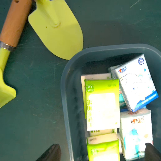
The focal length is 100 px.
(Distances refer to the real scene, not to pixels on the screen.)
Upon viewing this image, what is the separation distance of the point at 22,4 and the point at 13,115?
0.584 ft

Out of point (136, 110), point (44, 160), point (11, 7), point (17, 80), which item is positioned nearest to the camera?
point (44, 160)

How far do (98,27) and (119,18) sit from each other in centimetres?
4.5

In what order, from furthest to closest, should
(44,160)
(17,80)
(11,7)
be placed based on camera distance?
(17,80) → (11,7) → (44,160)

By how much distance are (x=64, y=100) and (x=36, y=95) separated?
0.090 m

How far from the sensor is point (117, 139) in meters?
0.165

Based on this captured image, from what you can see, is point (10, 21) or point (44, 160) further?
point (10, 21)

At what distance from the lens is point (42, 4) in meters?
0.193

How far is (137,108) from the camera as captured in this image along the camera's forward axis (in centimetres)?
15.5

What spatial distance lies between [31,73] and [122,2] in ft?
0.706

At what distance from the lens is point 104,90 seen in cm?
15.7

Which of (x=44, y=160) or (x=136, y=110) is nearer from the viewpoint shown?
(x=44, y=160)

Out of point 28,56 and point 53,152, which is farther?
point 28,56

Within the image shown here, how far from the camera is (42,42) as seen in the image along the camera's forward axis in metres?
0.210

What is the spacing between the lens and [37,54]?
0.696ft

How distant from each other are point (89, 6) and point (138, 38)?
11.3 centimetres

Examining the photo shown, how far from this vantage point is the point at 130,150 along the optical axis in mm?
157

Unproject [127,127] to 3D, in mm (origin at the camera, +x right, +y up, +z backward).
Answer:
(77, -72, -156)

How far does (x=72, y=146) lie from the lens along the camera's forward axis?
0.157m

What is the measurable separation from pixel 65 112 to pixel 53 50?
110 millimetres

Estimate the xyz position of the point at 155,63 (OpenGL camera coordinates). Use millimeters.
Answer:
(122, 26, -150)

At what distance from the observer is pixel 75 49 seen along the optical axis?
0.202 metres

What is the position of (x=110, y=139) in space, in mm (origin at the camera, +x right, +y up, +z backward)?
(51, -95, -170)
